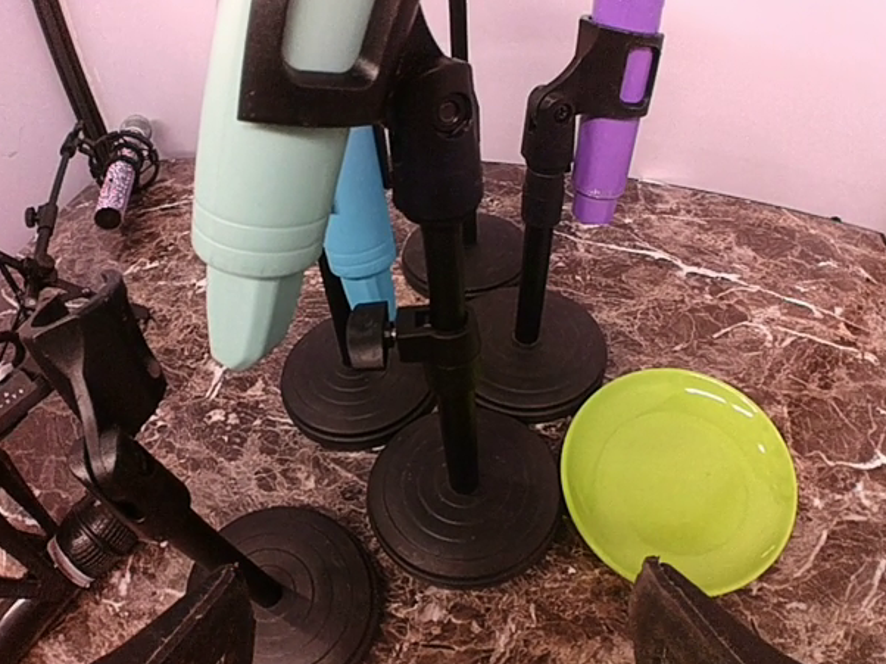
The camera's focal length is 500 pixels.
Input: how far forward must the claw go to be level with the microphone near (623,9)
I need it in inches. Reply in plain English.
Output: 6.5 inches or so.
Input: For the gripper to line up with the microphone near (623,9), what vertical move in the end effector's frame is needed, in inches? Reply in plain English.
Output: Target offset 5.6 inches up.
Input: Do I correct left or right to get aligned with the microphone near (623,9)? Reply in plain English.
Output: It's right for the microphone near (623,9).
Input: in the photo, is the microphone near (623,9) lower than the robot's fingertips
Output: No.
